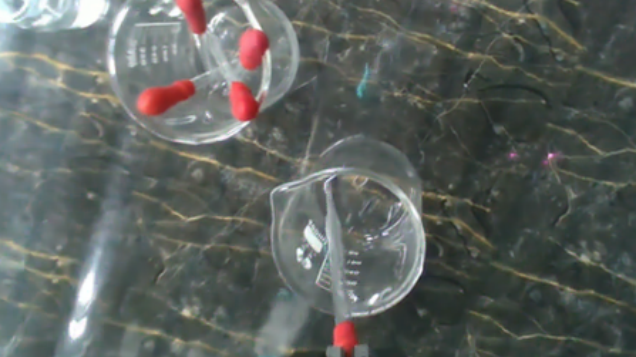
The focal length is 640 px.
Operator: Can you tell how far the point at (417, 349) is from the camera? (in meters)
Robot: About 0.472 m
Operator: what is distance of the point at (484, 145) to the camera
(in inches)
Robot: About 16.7 in
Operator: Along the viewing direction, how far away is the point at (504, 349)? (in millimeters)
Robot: About 462 mm
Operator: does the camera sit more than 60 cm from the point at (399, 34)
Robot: No
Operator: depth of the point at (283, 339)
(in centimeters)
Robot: About 48.7 cm
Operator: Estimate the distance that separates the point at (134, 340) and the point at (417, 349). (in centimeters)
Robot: About 21.7 cm
